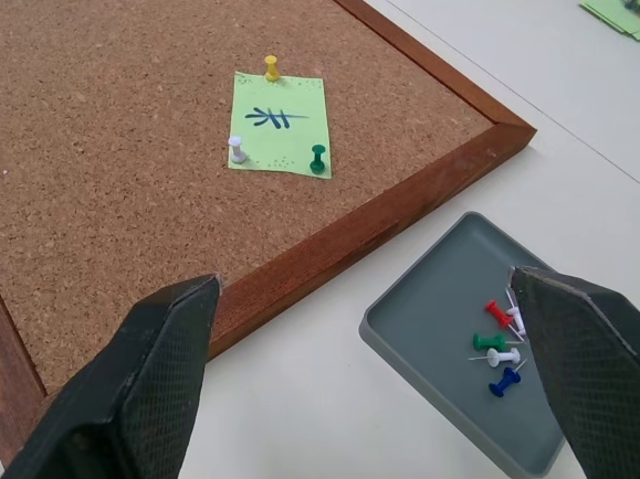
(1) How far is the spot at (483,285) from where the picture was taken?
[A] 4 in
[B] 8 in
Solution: [B]
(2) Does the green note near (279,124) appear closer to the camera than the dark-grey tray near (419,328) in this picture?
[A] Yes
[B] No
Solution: [B]
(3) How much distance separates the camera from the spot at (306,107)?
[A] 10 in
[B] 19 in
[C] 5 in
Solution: [A]
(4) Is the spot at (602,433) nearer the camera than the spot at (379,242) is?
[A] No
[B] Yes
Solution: [B]
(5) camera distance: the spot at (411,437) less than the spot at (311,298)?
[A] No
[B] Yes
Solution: [B]
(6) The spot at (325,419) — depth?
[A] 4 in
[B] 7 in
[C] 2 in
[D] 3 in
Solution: [B]
